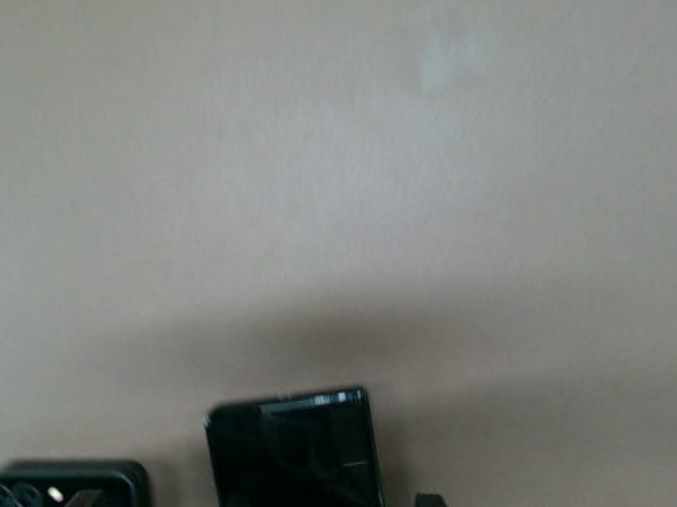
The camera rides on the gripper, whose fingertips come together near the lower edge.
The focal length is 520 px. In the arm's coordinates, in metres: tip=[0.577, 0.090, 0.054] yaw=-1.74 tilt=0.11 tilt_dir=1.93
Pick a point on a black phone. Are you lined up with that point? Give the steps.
Black phone: at (295, 457)
Going straight down, the gripper lands at: (282, 439)
Gap right in the image ≈ 0.005 m
Gap up in the image ≈ -0.007 m
Image right, in the arm's axes = (cos(yaw), sin(yaw)) = (cos(-1.74), sin(-1.74)) = (-0.168, -0.986)
Image up, in the arm's axes = (-sin(yaw), cos(yaw)) = (0.986, -0.168)
Move = gap right * image right + gap up * image up = 0.005 * (-0.168, -0.986) + (-0.007) * (0.986, -0.168) = (-0.008, -0.004) m
New position = tip + move = (0.577, 0.090) + (-0.008, -0.004) = (0.569, 0.086) m
Length of the move = sqrt((-0.008)^2 + (-0.004)^2) = 0.009 m
Lined up (within 0.02 m)? 0.009 < 0.02, so yes
